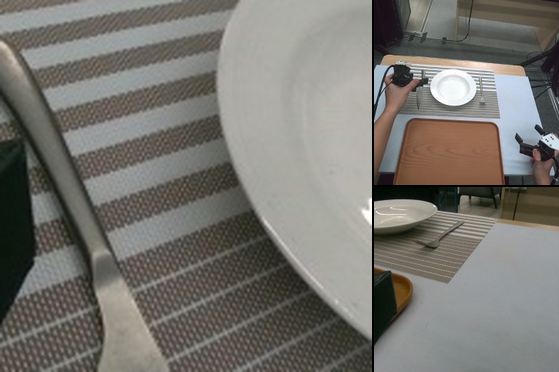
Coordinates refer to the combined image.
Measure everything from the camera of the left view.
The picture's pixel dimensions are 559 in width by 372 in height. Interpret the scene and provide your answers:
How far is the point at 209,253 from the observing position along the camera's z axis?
0.644ft

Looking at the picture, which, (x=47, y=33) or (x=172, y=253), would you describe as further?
(x=47, y=33)

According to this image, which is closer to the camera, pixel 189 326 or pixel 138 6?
pixel 189 326

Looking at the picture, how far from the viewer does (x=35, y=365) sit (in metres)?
0.165

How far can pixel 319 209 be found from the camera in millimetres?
184

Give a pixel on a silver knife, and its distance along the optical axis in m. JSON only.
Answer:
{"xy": [82, 233], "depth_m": 0.184}

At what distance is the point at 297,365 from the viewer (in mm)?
183

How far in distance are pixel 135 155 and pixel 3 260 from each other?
0.127 meters

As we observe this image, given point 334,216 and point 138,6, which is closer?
point 334,216

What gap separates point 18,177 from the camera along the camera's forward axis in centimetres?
9.0

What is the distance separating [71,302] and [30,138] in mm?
64

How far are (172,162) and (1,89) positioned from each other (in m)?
0.072

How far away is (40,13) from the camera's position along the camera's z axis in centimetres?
23.6

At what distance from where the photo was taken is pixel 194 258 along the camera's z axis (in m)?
0.194

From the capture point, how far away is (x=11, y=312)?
0.171 m

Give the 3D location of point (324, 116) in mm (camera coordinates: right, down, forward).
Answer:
(60, -31, 230)

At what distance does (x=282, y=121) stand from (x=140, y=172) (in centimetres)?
5.8

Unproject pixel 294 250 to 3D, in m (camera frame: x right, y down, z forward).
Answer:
(0.034, 0.020, 0.165)
